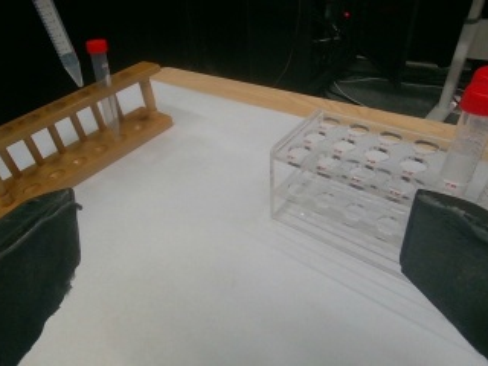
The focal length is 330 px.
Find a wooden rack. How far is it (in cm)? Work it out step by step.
Position in the image: (58, 171)
Opposite edges: (51, 104), (84, 177)
Apparent size = √((84 − 51)² + (177 − 104)²) = 80 px
Actual size ≈ 8.8 cm
Depth = focal length × actual size / apparent size = 330 × 8.8 / 80 = 36.3 cm
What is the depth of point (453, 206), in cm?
7.2
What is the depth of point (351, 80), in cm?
188.5
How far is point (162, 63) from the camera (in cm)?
161.3
